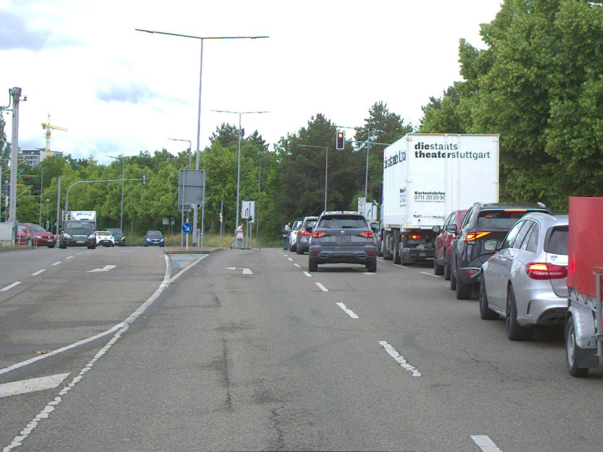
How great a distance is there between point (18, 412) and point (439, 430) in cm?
306

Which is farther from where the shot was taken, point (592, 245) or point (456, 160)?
point (456, 160)

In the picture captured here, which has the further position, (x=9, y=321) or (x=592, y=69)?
(x=592, y=69)

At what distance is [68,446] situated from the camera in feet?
26.9

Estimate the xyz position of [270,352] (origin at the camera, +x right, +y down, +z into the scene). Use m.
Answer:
(-0.32, 1.29, 13.27)

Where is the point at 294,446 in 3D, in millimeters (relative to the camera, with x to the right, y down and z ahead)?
(-47, 1395, 8212)

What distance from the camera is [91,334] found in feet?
48.9

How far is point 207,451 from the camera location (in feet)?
26.0

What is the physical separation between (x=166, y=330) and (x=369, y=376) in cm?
445

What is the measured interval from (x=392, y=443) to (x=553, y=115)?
38.0 m

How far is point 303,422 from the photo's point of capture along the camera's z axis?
915 cm

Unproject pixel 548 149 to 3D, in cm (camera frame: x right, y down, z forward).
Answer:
(875, -269, 4562)

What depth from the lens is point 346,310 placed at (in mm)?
18826

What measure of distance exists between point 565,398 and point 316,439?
2.81 m

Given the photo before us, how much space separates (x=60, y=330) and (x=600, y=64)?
32.0 m

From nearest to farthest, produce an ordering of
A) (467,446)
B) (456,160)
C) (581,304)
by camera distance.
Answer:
(467,446)
(581,304)
(456,160)

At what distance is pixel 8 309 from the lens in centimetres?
1834

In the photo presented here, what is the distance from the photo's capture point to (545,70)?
43799 millimetres

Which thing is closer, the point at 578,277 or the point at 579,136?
the point at 578,277

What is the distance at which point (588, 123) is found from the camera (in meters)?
42.8

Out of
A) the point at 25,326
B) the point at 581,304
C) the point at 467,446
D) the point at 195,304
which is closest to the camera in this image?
the point at 467,446

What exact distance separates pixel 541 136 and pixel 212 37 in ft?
89.6

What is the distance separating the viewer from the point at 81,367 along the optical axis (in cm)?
1196
